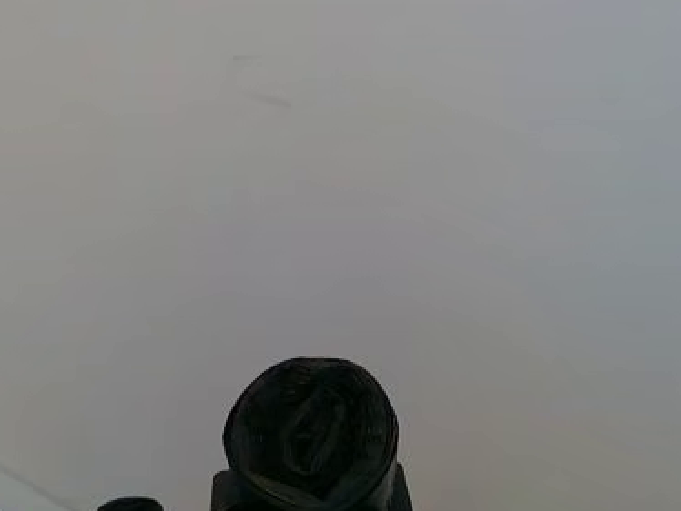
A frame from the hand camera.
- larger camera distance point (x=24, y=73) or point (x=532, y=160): Point (x=24, y=73).
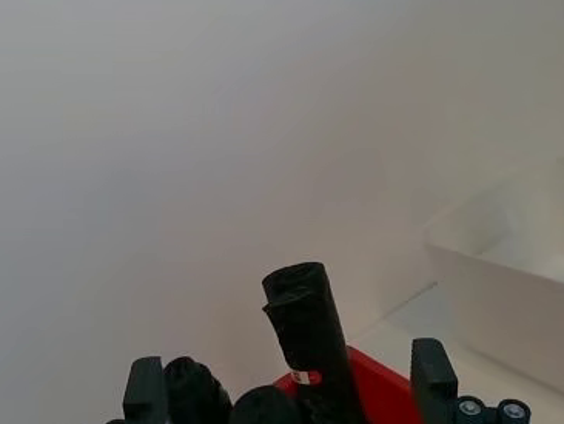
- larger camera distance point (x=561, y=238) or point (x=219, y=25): Point (x=561, y=238).
